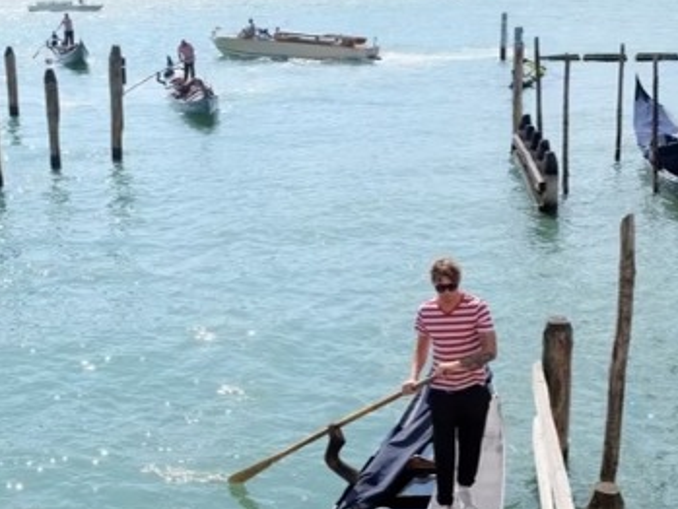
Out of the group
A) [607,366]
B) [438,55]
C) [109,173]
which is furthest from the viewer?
[438,55]

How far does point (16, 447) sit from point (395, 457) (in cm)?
320

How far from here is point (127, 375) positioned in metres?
10.1

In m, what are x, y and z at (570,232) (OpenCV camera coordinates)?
(3.04, -0.30, 15.76)

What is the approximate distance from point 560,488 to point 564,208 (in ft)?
40.1

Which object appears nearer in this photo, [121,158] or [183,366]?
[183,366]

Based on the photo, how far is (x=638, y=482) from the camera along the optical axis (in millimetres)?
7918

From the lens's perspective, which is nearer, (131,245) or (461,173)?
(131,245)

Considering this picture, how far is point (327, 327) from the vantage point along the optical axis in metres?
11.5

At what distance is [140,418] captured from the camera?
9129 millimetres

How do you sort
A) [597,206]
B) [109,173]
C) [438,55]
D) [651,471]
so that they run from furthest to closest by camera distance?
1. [438,55]
2. [109,173]
3. [597,206]
4. [651,471]

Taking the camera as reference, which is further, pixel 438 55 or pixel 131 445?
pixel 438 55

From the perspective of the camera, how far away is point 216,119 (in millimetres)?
27778

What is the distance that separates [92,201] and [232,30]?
53.3m

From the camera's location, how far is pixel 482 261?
46.8ft

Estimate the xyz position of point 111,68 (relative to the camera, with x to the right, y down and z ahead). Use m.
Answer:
(-4.12, -3.36, 21.53)

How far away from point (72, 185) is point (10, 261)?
5.34 metres

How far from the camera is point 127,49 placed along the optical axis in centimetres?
5540

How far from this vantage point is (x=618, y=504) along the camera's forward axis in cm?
444

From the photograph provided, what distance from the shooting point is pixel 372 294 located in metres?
12.8

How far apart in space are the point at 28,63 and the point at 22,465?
1583 inches

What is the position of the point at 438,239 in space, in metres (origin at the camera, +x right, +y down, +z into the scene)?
(1.28, -0.19, 15.50)

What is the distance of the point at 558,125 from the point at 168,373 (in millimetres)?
18508
